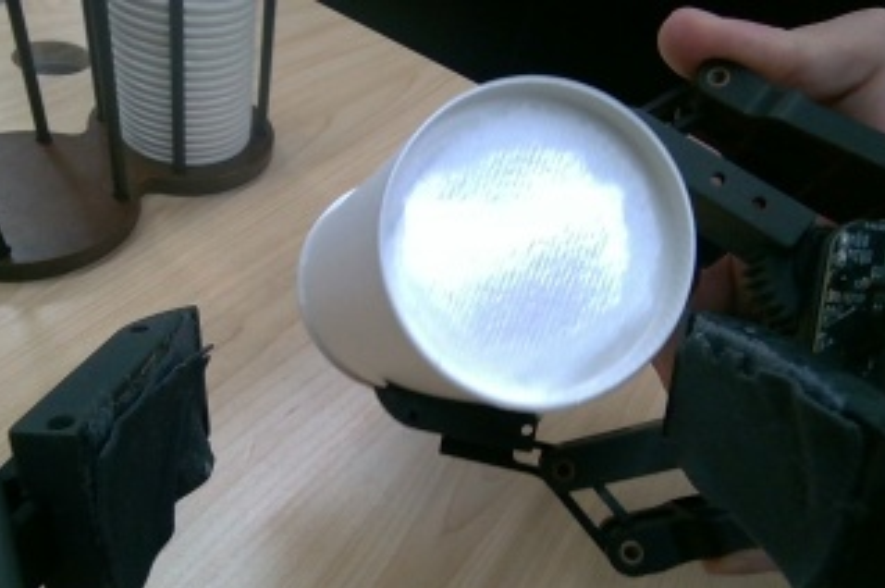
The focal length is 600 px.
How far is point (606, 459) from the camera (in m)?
0.137
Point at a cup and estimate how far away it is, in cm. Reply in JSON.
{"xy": [497, 264], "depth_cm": 9.9}
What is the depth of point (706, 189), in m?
0.138
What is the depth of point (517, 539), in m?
0.238
